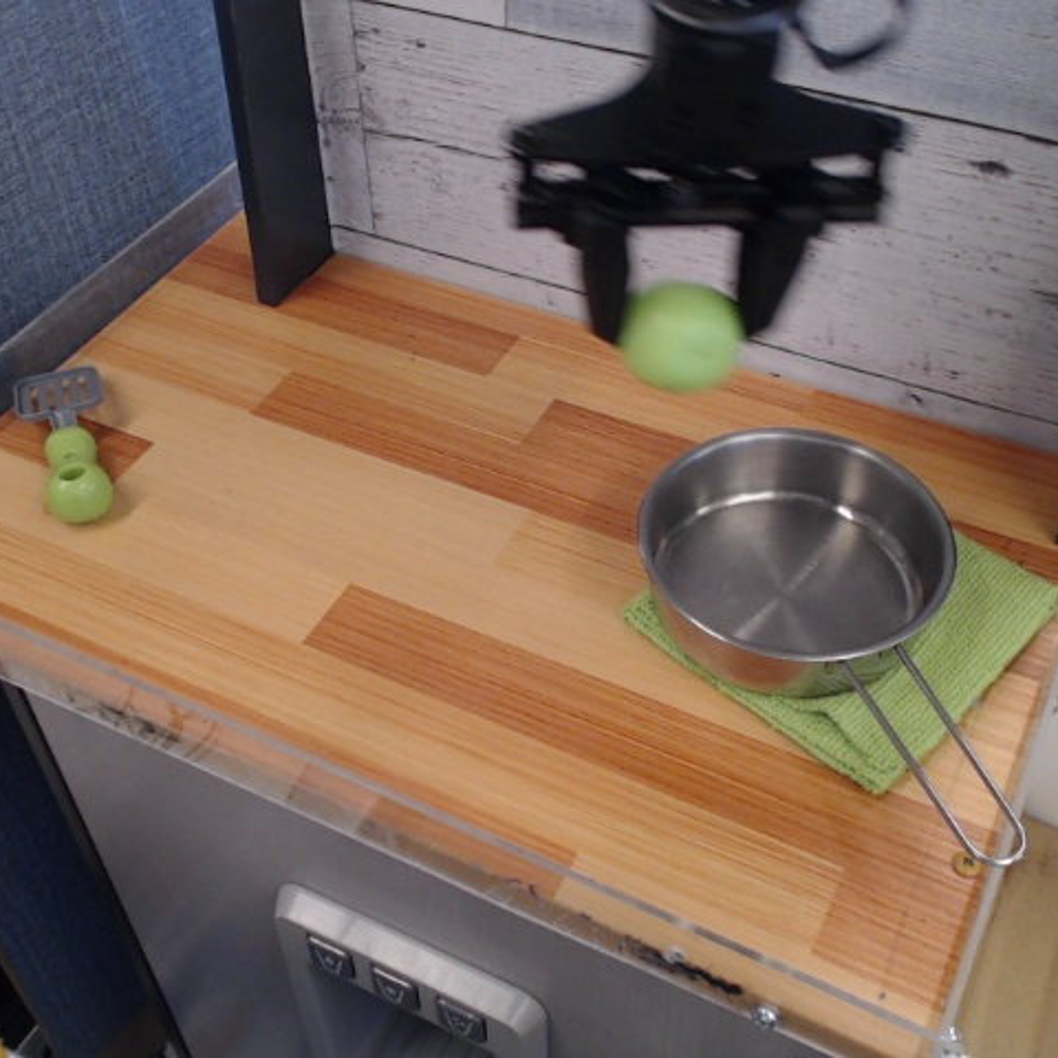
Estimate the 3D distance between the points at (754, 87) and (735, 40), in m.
0.023
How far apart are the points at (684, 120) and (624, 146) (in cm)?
2.0
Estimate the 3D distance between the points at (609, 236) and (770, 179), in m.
0.049
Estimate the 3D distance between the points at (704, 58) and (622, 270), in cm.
6.8
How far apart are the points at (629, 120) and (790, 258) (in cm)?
5.9
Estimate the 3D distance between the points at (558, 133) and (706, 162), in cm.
4.0
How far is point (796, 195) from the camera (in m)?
0.364
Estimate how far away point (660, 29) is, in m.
0.317
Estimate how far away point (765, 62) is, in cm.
32.6
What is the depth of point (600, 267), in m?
0.376
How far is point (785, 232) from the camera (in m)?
0.366
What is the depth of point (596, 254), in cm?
37.2
